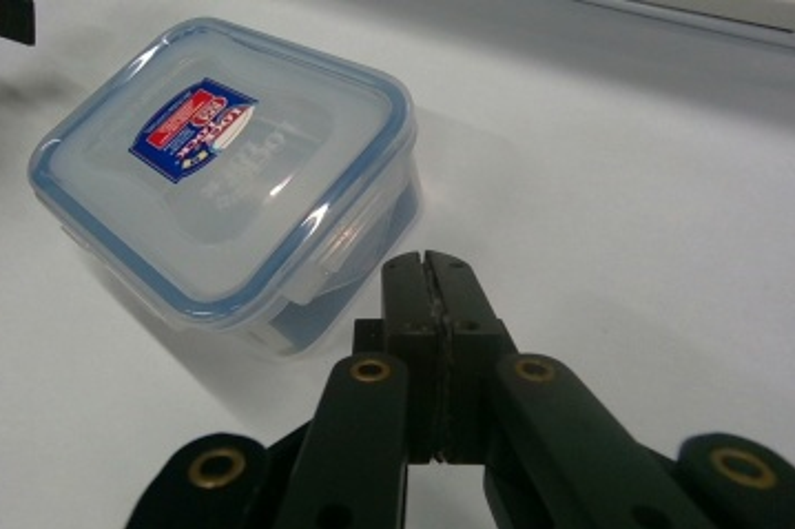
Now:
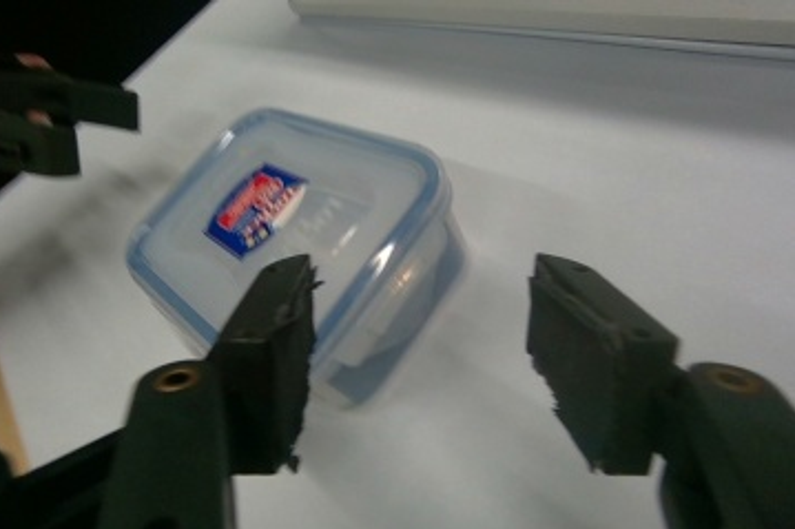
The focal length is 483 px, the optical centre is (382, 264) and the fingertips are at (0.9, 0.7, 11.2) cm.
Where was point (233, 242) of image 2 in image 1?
[166, 162]
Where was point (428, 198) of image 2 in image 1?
[393, 130]
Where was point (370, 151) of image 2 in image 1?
[331, 74]
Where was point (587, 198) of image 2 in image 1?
[545, 152]
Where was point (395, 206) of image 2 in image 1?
[357, 136]
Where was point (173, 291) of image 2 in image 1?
[89, 212]
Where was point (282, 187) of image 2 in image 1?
[226, 106]
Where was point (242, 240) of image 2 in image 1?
[176, 160]
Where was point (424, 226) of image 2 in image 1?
[388, 159]
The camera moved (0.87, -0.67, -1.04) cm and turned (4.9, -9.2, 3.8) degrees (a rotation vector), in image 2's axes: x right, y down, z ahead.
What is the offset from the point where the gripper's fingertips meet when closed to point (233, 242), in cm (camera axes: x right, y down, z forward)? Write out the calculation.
In image 1: (166, 162)
Lens distortion: small
Without the rotation = (166, 162) rotated by (-4.9, 9.2, -3.8) degrees = (251, 220)
Disparity in y = 220 − 242 = -22 px
Pixels from centre = 220 − 264 = -44 px
Depth = (focal length × move down − pixels from centre × move ahead) ÷ disparity = (483 × (-0.67) − (-44) × (-1.04)) ÷ (-22) = (-323.61 − 45.76) ÷ (-22) = -369.37 ÷ (-22) = 16.8 cm
Right of the camera = (x − centre x) × depth ÷ focal length = (233 − 382) × 16.8 ÷ 483 = -5.2 cm
Down from the camera = (y − centre y) × depth ÷ focal length = (242 − 264) × 16.8 ÷ 483 = -0.8 cm
Offset = (right, down, depth) − fingertips = (-5.2, -0.8, 16.8) − (0.9, 0.7, 11.2) = (-6.1, -1.5, 5.6) cm
Between the fingers? no
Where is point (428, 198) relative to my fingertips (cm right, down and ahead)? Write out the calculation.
In image 1: (393, 130)
Lens distortion: small
Without the rotation = (393, 130) rotated by (-4.9, 9.2, -3.8) degrees = (463, 169)
Disparity in x = 463 − 428 = 35 px
Pixels from centre = 463 − 382 = 81 px
Depth = (focal length × move right − pixels from centre × move ahead) ÷ disparity = (483 × 0.87 − 81 × (-1.04)) ÷ 35 = (420.21 − (-84.24)) ÷ 35 = 504.45 ÷ 35 = 14.4 cm
Right of the camera = (x − centre x) × depth ÷ focal length = (428 − 382) × 14.4 ÷ 483 = 1.4 cm
Down from the camera = (y − centre y) × depth ÷ focal length = (198 − 264) × 14.4 ÷ 483 = -2.0 cm
Offset = (right, down, depth) − fingertips = (1.4, -2.0, 14.4) − (0.9, 0.7, 11.2) = (0.5, -2.7, 3.2) cm
Between the fingers? no
